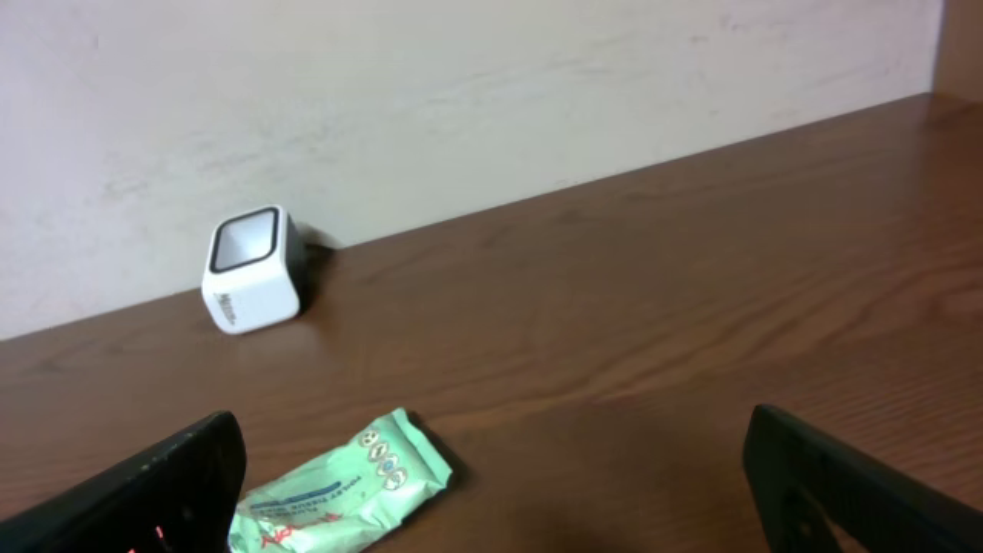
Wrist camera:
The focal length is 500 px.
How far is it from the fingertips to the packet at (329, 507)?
Something like 21.1 cm.
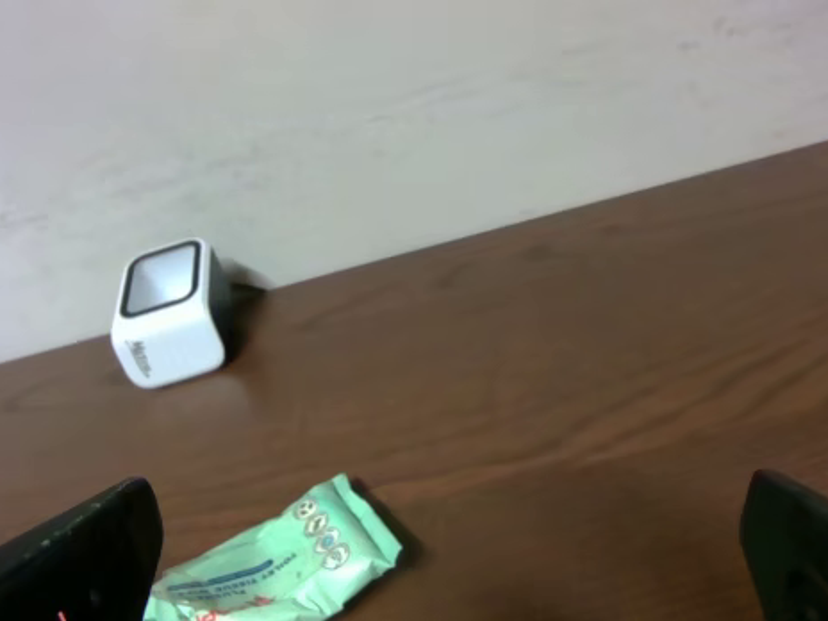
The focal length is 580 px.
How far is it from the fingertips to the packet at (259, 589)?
Something like 21.1 cm.
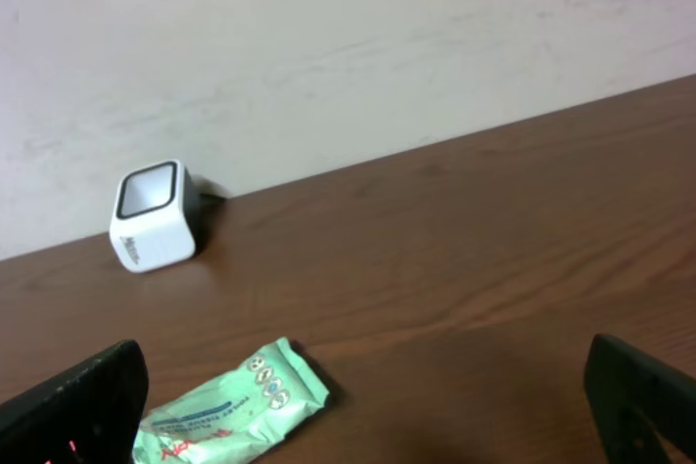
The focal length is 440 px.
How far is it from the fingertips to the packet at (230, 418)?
Something like 21.0 cm.
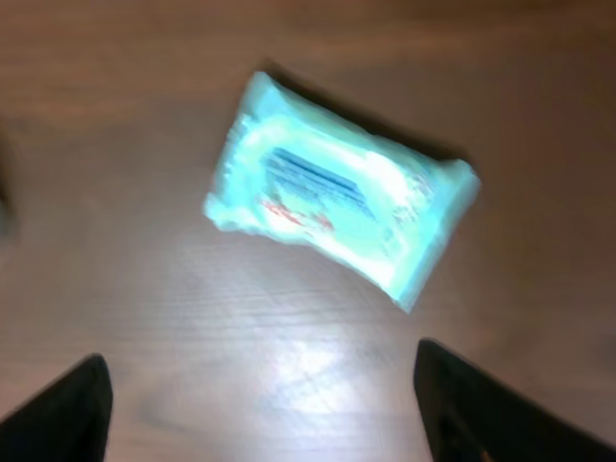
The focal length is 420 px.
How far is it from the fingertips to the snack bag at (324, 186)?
Something like 15.3 cm.
